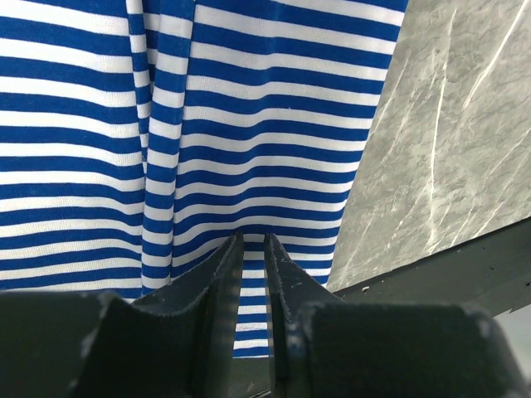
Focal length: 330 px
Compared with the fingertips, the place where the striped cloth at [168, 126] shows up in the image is higher.
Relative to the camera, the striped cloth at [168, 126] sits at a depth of 11.2 cm.
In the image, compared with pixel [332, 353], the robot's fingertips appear higher.
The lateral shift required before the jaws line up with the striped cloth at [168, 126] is 2.7 cm to the left.
